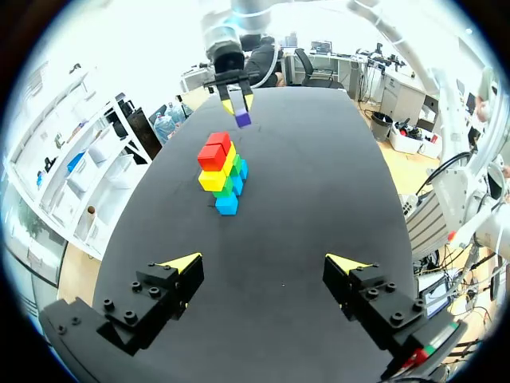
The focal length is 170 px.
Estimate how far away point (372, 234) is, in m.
0.239
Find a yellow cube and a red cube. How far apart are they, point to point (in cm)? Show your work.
Yellow cube: at (211, 181), depth ≈ 24.5 cm
Red cube: at (211, 155), depth ≈ 22.8 cm
Offset in the image plane ≈ 3.6 cm
Depth offset = 24.5 - 22.8 = 1.7 cm
Straight-line distance = sqrt(offset in the image plane^2 + depth offset^2) = sqrt(3.6^2 + 1.7^2) = 4.0 cm
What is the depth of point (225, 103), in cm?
32.0
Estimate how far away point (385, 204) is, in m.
0.267
